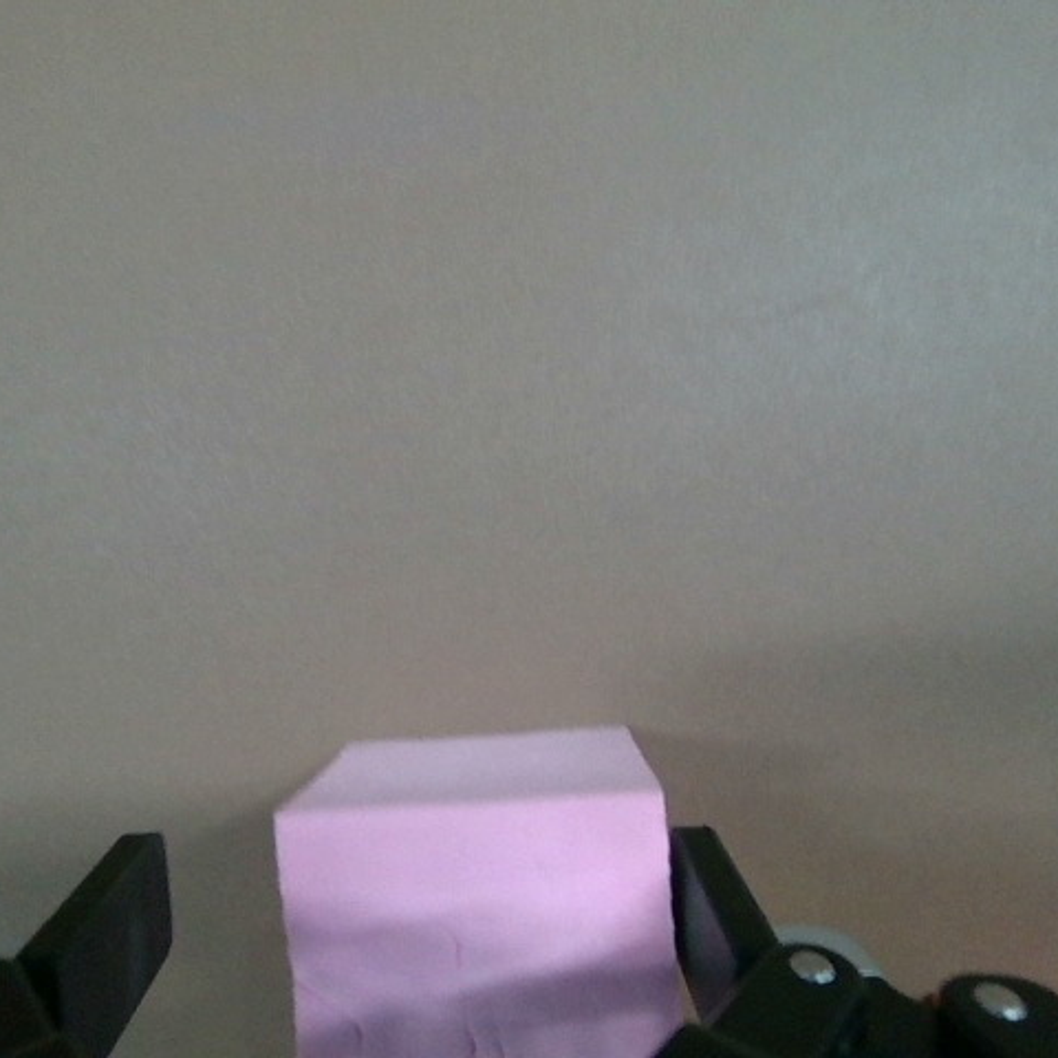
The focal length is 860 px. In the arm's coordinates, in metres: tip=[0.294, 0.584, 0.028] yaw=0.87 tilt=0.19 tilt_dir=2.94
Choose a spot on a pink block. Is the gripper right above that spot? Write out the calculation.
Pink block: at (477, 882)
Going straight down, the gripper lands at: (423, 843)
Offset right in the image: about 0.012 m
Offset up in the image: about 0.004 m
Image right, in the arm's axes = (cos(yaw), sin(yaw)) = (cos(0.87), sin(0.87)) = (0.645, 0.764)
Image up, in the arm's axes = (-sin(yaw), cos(yaw)) = (-0.764, 0.645)
Move = offset right * image right + offset up * image up = 0.012 * (0.645, 0.764) + 0.004 * (-0.764, 0.645) = (0.005, 0.012) m
Target = tip + move = (0.294, 0.584) + (0.005, 0.012) = (0.299, 0.596) m
Length of the move = sqrt(0.005^2 + 0.012^2) = 0.013 m
Lined up (within 0.02 m)? 0.013 < 0.02, so yes
